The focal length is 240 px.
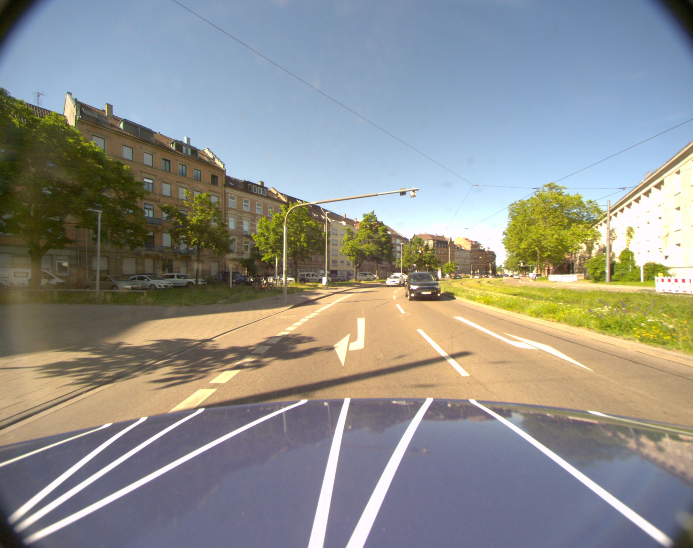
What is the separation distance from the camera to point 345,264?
67.3 m

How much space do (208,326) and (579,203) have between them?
53276mm

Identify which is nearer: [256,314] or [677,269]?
[256,314]

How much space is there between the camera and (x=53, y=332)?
6.96m

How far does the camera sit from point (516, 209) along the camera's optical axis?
44.7m

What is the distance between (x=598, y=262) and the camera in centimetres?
2720

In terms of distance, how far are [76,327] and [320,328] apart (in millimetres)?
7559

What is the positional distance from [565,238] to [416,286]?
40.3 metres

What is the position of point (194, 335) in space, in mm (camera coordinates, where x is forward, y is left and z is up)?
(6915, 4357, -1671)

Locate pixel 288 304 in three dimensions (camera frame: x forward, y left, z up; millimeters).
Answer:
(13489, 3284, -1516)

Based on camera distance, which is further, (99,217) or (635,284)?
(635,284)

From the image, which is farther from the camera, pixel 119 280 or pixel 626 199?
pixel 626 199

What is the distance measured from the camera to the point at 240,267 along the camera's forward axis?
41.8m

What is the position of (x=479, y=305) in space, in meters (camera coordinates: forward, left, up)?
(11.27, -6.11, -1.31)

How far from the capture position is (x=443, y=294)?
58.5 ft

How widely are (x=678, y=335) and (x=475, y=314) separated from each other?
5.47 meters

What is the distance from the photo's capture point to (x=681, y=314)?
7783 mm

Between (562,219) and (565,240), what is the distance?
3.55 meters

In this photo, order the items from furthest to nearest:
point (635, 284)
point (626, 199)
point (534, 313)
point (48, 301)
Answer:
point (626, 199) > point (635, 284) > point (48, 301) > point (534, 313)

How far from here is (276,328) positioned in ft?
26.1

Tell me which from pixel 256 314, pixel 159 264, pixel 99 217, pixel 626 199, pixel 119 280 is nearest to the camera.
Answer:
pixel 256 314

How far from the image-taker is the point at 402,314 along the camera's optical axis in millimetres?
10325

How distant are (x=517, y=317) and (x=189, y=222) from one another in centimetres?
2520
